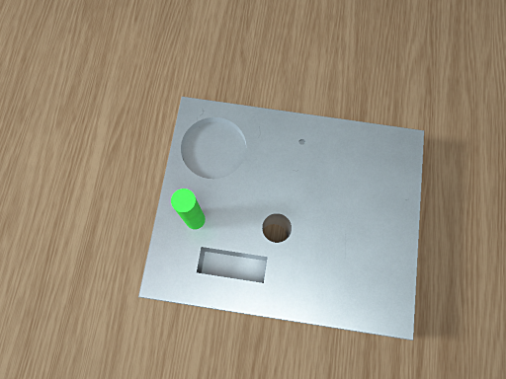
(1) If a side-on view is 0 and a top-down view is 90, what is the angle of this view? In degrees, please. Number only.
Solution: 75
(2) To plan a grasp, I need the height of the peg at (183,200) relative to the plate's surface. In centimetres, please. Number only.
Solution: 4.9
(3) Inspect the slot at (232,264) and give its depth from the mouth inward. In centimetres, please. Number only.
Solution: 2.4
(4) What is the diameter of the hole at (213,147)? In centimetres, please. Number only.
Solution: 4.2
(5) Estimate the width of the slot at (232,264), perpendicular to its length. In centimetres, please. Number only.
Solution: 1.6
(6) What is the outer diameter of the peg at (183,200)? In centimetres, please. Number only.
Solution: 1.2
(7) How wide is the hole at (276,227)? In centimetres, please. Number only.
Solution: 1.8
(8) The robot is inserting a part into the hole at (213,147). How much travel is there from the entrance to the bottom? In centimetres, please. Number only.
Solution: 0.8
